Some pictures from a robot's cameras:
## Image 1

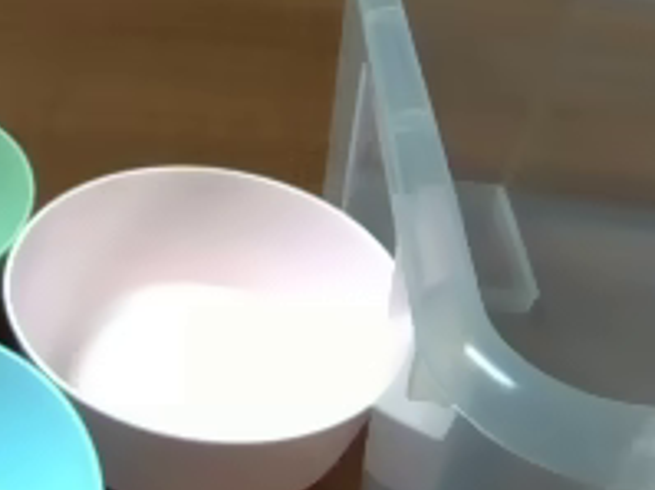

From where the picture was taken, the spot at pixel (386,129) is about 224 mm away.
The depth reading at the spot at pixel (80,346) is 347 mm.
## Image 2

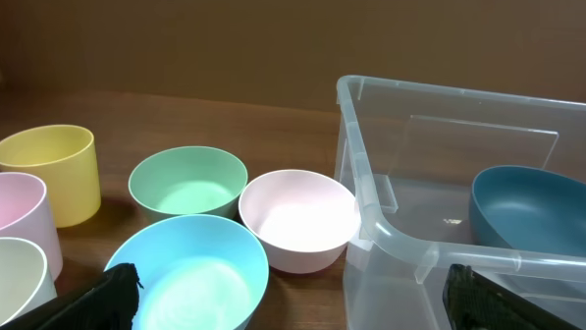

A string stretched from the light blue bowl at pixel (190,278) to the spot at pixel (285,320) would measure 91 mm.
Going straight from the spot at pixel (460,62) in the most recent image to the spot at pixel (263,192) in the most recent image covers 442 mm.
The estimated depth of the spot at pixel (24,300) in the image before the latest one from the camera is 330 mm.
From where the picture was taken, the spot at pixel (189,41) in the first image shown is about 528 mm away.
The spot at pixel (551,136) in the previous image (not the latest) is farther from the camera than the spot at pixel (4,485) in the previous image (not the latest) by 152 mm.
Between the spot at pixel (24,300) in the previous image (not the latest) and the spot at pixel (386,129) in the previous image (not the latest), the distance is 156 mm.
